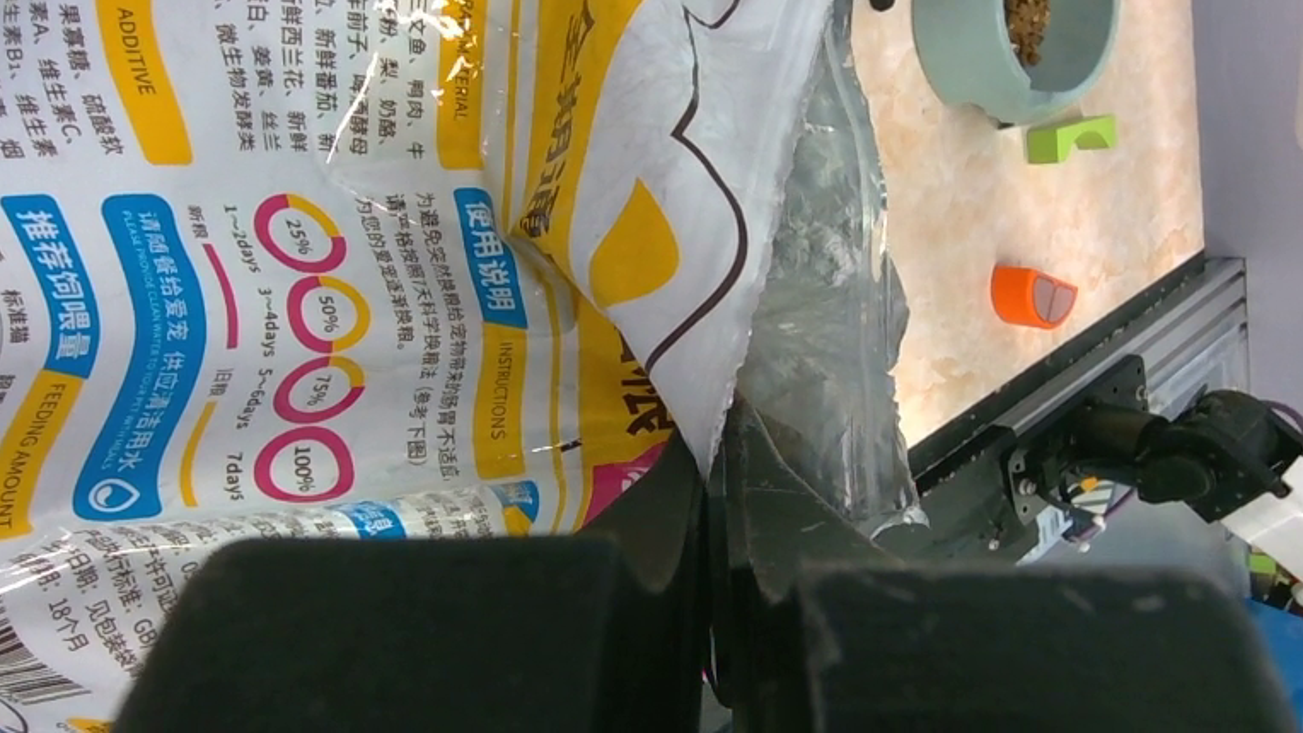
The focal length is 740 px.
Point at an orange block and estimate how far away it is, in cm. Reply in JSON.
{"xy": [1032, 299], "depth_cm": 52.9}
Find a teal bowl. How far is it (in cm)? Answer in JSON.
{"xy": [978, 75], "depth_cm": 46.6}
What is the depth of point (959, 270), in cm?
52.7
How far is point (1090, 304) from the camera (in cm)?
62.5
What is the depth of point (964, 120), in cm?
50.8
